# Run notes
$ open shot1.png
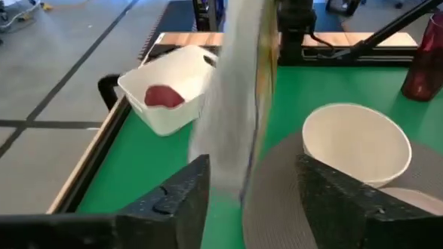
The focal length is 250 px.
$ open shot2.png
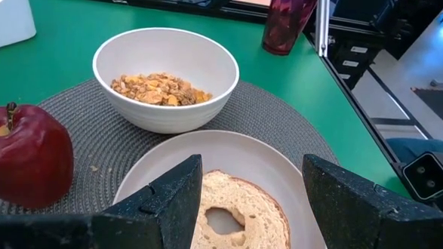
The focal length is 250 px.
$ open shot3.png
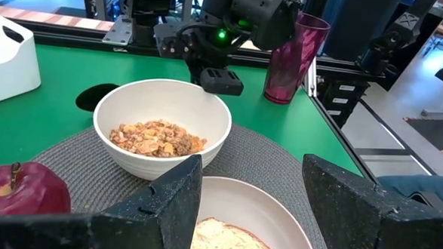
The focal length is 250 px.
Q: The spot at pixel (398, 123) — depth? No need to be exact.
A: 2.28 meters
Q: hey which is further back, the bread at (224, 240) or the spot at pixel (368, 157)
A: The spot at pixel (368, 157)
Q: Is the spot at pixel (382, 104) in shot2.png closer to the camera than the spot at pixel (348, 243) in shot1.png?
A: No
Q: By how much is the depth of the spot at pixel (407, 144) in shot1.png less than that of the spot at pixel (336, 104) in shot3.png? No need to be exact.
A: 0.36 meters
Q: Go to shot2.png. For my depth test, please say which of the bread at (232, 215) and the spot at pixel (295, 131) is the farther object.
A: The spot at pixel (295, 131)
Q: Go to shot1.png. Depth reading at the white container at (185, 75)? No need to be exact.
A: 0.58 meters
